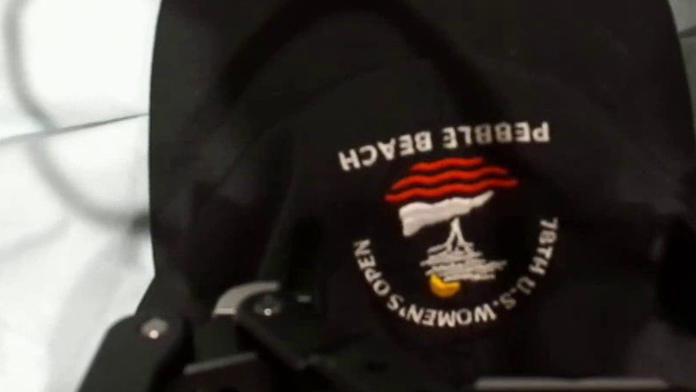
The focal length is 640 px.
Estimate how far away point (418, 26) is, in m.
0.165
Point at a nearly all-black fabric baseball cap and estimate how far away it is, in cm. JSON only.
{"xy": [426, 157], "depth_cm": 15.5}
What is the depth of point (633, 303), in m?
0.160
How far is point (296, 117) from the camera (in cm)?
16.5
